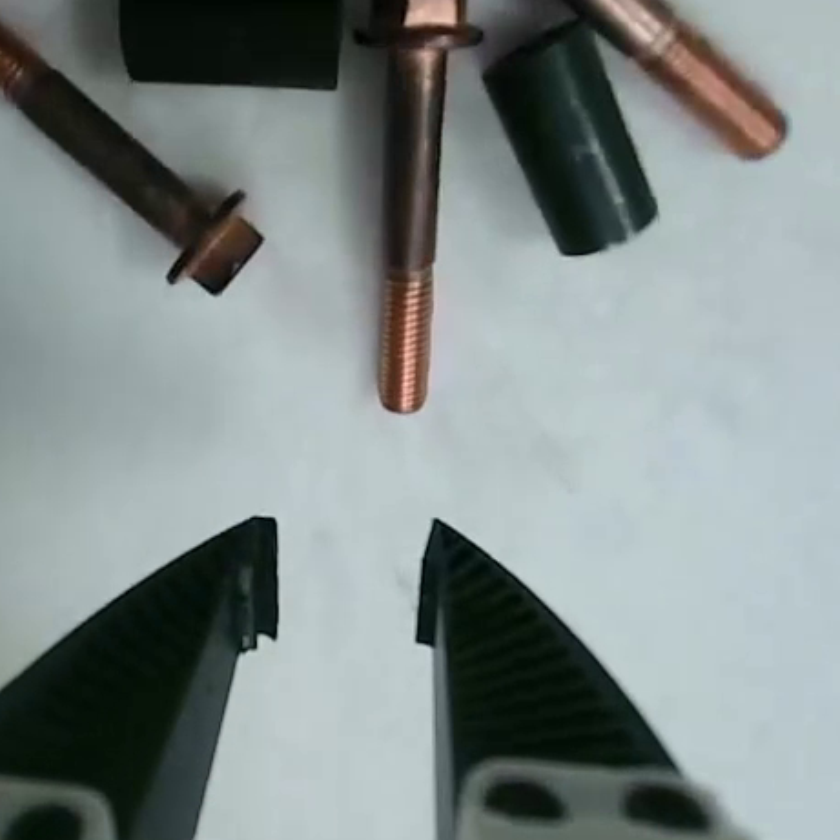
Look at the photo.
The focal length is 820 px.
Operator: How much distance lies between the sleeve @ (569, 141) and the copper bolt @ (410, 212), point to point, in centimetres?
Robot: 2.8
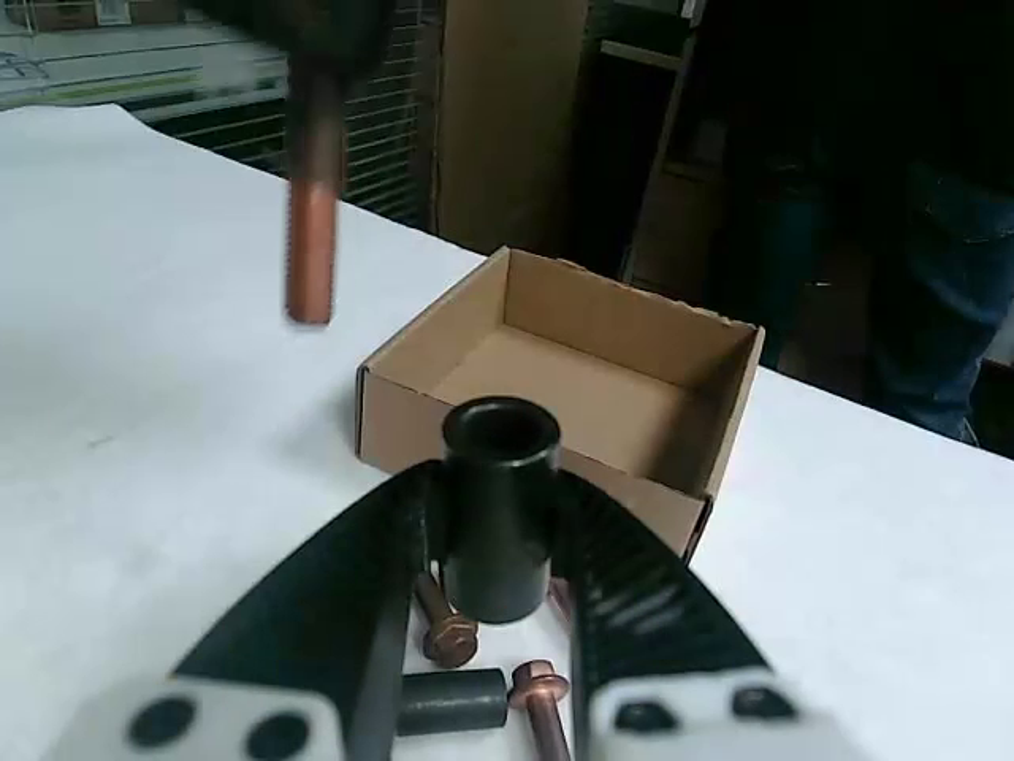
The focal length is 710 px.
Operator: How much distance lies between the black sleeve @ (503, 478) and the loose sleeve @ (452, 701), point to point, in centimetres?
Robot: 13.4
